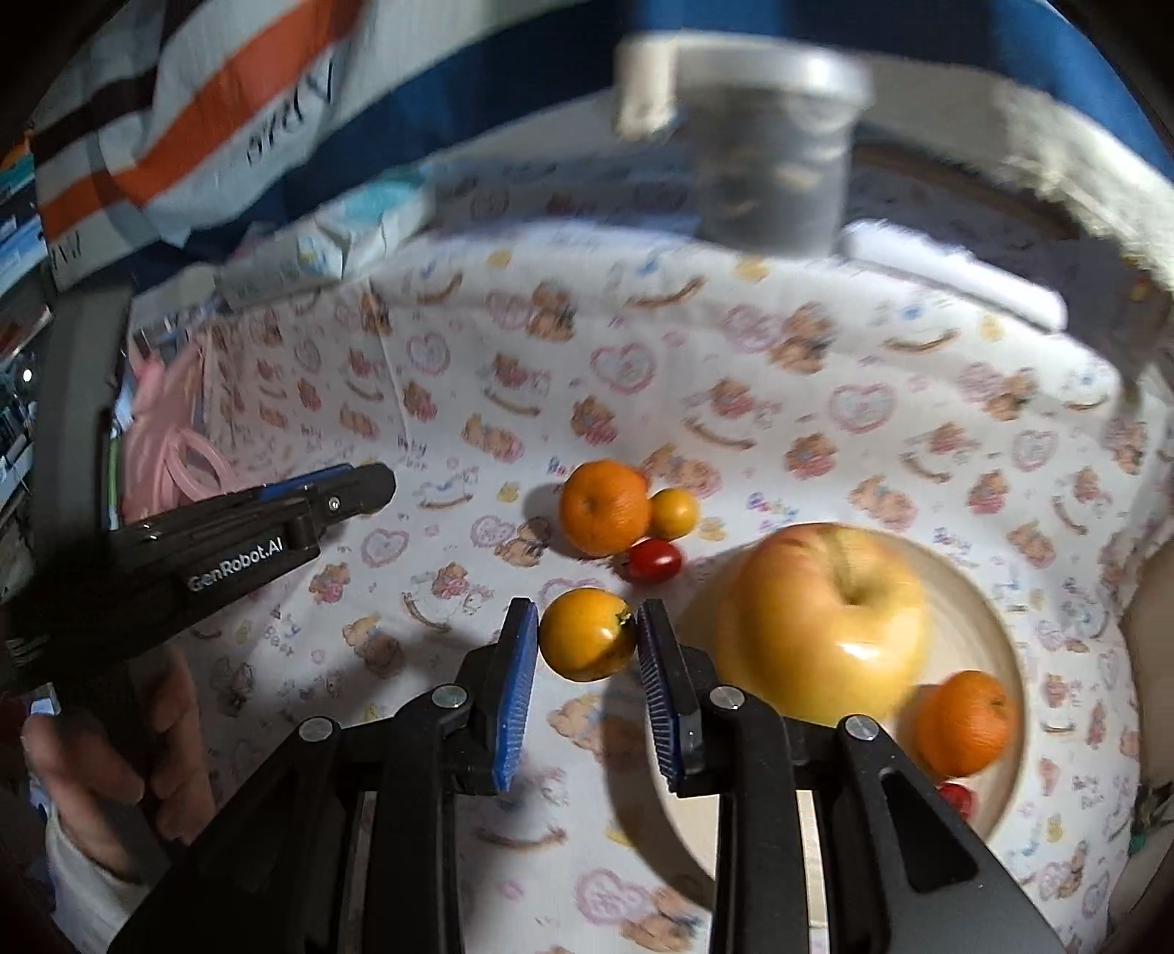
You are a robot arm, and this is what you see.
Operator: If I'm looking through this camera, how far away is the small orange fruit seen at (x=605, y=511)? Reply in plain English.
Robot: I'd say 8.8 inches.
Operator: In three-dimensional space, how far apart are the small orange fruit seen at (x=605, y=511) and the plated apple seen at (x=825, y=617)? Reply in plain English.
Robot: I get 4.8 inches.
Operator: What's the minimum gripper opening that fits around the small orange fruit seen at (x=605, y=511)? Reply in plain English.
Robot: Maybe 1.8 inches.
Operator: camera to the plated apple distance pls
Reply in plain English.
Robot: I'd estimate 4.9 inches.
